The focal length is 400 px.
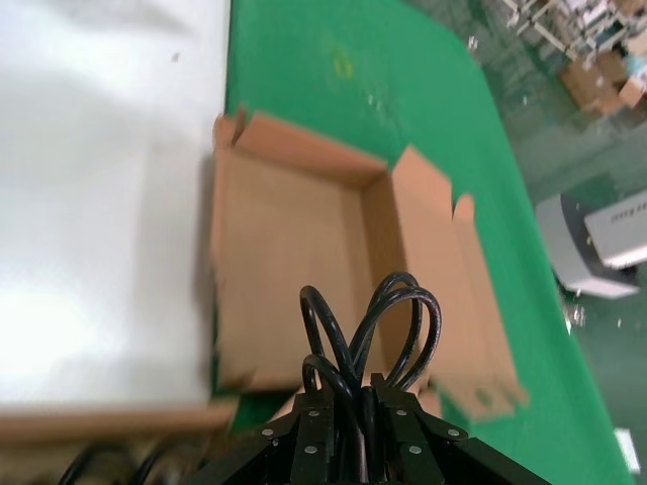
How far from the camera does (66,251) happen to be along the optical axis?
296 millimetres

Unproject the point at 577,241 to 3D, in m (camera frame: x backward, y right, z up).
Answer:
(-2.059, 1.322, 0.015)

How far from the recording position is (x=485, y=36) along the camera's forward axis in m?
3.714

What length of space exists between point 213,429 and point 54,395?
0.107 metres

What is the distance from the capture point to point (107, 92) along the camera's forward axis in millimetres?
369

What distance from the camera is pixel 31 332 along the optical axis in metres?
0.265

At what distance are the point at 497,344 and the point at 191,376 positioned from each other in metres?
0.402

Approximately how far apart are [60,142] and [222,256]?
0.163 meters

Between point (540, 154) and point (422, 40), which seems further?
point (540, 154)

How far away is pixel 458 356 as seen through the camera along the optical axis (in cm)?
44.1

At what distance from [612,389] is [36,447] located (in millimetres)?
2798

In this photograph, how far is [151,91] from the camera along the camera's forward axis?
1.298ft

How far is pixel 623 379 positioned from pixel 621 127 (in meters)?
3.896

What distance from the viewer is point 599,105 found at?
4.419 m

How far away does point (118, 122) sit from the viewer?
1.188ft

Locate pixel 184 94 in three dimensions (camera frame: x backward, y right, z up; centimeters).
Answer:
(-41.7, -14.9, 15.9)

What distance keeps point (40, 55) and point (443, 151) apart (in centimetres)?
55.1

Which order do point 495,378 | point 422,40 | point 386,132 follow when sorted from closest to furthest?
point 495,378 < point 386,132 < point 422,40

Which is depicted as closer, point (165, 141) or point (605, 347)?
point (165, 141)

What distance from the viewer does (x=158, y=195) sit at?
354mm

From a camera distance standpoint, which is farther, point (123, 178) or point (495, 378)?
point (495, 378)

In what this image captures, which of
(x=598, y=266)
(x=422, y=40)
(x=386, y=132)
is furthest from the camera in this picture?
(x=598, y=266)

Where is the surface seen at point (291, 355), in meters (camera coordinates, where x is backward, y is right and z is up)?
(-0.354, -0.030, -0.098)
